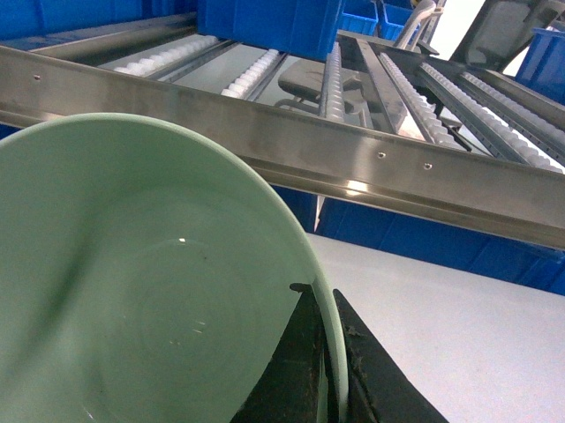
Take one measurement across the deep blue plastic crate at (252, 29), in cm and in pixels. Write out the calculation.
Actual span ≈ 32.3 cm
Edge pixels: (199, 29), (336, 29)
Span in the image = 336 − 199 = 137 px
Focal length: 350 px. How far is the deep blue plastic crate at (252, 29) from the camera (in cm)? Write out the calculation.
Depth = focal length × actual span / span in the image = 350 × 32.3 / 137 = 82.5 cm
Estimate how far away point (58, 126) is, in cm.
7.6
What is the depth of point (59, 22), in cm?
53.9
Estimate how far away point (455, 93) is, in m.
0.91
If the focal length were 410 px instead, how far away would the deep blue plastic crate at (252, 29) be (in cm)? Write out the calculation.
Depth = focal length × actual span / span in the image = 410 × 32.3 / 137 = 96.7 cm
